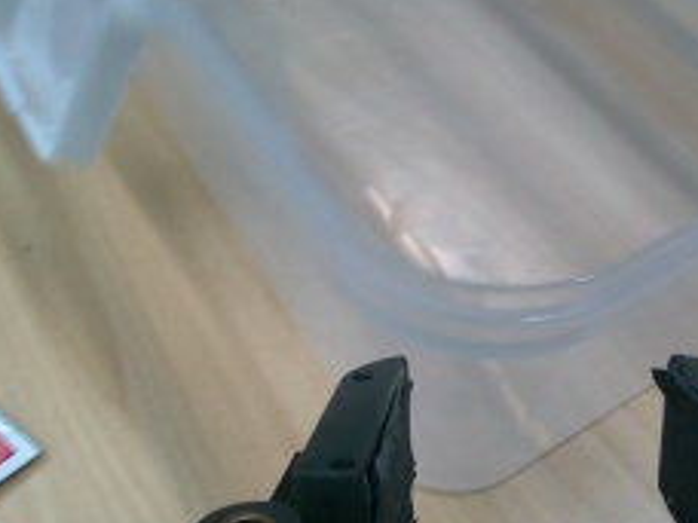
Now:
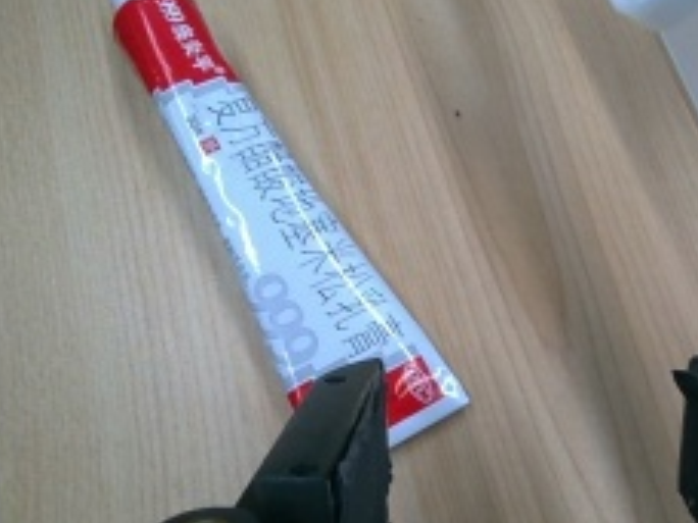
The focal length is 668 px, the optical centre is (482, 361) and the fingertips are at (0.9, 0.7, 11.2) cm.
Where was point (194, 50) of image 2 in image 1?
out of view
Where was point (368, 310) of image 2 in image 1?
out of view
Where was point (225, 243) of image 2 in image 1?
out of view
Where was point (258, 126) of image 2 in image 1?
out of view
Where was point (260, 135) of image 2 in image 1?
out of view
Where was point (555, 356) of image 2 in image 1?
[115, 405]
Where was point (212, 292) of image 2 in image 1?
out of view
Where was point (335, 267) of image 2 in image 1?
out of view
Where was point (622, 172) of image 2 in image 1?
[163, 263]
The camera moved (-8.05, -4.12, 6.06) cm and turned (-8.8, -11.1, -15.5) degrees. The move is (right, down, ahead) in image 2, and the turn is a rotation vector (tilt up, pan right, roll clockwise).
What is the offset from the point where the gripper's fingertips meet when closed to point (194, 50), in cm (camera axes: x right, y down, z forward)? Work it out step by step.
In image 1: out of view, so can't triangulate
Depth by eye ≈ 14.7 cm
Right of the camera = (x - centre x) × depth / focal length = (194 - 482) × 14.7 / 668 = -6.3 cm
Down from the camera = (y - centre y) × depth / focal length = (50 - 361) × 14.7 / 668 = -6.8 cm
From the fingertips = (right, down, depth) - fingertips = (-6.3, -6.8, 14.7) - (0.9, 0.7, 11.2) = (-7.2, -7.5, 3.5) cm
If I closed now, would that point be between the fingertips? no
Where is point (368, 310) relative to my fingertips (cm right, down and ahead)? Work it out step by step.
In image 1: out of view, so can't triangulate
Depth by eye ≈ 13.9 cm
Right of the camera = (x - centre x) × depth / focal length = (368 - 482) × 13.9 / 668 = -2.4 cm
Down from the camera = (y - centre y) × depth / focal length = (310 - 361) × 13.9 / 668 = -1.1 cm
From the fingertips = (right, down, depth) - fingertips = (-2.4, -1.1, 13.9) - (0.9, 0.7, 11.2) = (-3.3, -1.8, 2.7) cm
If I closed now, would that point be between the fingertips? no
